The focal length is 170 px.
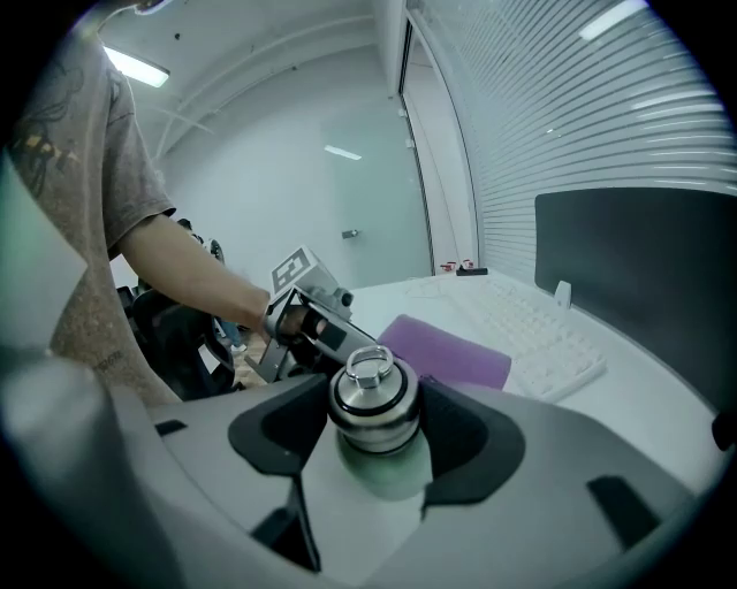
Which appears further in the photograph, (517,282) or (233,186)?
(233,186)

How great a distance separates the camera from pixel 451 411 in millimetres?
60

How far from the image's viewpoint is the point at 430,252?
1.724 m

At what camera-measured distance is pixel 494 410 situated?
47 mm

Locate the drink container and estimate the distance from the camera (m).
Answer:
[374, 433], 0.073 m

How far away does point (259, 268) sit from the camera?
2.028 meters

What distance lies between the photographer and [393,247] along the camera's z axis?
70.88 inches

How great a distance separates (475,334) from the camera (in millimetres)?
300

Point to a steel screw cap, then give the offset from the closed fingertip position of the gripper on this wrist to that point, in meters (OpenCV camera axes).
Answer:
[374, 396], offset (0.008, -0.002, -0.028)

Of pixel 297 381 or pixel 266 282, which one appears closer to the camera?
pixel 297 381

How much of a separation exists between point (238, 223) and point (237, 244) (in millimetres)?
273

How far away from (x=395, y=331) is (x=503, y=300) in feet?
1.016

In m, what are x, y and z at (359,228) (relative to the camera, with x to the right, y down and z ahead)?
(-0.132, -0.682, 1.784)

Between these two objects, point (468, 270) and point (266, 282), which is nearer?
point (468, 270)

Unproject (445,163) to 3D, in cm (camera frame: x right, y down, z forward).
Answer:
(77.7, -137.6, 153.5)

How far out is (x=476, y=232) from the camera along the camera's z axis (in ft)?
2.333

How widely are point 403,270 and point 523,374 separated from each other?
1744 mm

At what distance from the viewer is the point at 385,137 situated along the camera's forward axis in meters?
1.376

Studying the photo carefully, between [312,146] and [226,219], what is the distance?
4.789ft
